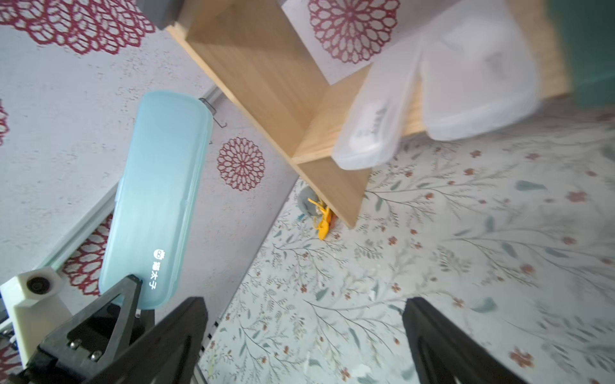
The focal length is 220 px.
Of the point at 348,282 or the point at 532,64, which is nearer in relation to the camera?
the point at 532,64

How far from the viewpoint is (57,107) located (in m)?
0.457

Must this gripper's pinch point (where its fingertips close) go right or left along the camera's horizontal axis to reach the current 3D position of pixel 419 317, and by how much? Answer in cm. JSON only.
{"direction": "right", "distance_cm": 4.4}

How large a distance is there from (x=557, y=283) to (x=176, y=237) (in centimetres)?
43.0

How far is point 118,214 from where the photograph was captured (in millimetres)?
234

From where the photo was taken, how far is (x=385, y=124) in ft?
0.735

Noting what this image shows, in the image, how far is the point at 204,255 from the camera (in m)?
0.645

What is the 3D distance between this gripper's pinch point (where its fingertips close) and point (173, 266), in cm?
20.6

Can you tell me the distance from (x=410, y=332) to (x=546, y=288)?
0.282 meters

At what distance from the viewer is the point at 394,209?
1.434ft

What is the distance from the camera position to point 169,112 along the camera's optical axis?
0.779ft

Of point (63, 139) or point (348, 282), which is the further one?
point (63, 139)

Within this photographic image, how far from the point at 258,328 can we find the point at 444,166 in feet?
1.649

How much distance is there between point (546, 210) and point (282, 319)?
464mm

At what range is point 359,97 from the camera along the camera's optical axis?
0.294 metres

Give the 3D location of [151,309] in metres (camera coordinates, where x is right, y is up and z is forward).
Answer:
(-0.172, -0.128, 0.241)

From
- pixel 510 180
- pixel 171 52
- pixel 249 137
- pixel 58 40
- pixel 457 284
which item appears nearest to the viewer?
pixel 457 284

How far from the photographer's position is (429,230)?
367mm

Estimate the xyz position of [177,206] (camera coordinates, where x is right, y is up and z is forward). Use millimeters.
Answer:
(-142, -19, 239)

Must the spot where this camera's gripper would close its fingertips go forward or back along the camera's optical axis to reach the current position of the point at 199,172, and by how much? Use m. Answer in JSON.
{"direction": "forward", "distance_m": 0.153}

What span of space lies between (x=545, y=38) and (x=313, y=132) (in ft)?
0.878

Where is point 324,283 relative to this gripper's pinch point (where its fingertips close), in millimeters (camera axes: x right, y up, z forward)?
(39, -130, 342)

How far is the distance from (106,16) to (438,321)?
80.6 cm

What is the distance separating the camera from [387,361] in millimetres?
296

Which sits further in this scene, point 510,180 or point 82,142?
point 82,142

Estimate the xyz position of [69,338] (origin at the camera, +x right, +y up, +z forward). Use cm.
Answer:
(-22.0, -13.1, 20.0)

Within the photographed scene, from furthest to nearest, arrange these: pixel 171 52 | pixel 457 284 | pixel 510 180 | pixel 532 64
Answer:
pixel 171 52 > pixel 510 180 > pixel 457 284 > pixel 532 64
